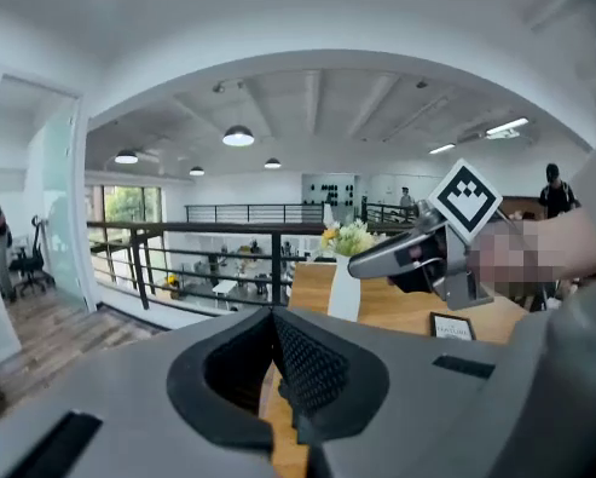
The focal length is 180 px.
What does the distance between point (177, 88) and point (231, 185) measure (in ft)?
20.734

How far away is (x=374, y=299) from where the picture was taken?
73.9 centimetres

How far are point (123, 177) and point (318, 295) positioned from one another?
603.6cm

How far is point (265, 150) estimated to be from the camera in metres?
6.580

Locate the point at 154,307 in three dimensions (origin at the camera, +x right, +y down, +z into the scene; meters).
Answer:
(-1.417, 0.745, 1.452)

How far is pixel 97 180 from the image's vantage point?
9.250 feet

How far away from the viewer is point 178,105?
2.864 meters

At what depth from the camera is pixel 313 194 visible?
782.2 centimetres

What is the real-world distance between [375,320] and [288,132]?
6853 mm

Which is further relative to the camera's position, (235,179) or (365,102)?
(235,179)

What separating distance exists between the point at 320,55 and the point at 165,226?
177.3 cm

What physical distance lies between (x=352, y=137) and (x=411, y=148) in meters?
2.634

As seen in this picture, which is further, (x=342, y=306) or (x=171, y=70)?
(x=171, y=70)

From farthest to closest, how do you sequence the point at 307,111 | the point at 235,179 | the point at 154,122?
the point at 235,179 > the point at 307,111 > the point at 154,122

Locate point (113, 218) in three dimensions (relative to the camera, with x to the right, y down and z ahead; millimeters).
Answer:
(-5748, -526, 3931)

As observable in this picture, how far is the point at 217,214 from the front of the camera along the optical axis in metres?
7.321

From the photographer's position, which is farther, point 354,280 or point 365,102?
point 365,102

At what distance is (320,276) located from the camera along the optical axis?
958 millimetres

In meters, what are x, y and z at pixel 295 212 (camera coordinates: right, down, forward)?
(-0.086, -1.092, 7.451)

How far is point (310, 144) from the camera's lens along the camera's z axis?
6621 millimetres

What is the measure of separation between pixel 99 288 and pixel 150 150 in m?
3.934

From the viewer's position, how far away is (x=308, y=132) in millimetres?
6233

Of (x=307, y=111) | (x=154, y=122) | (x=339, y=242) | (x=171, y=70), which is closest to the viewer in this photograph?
(x=339, y=242)
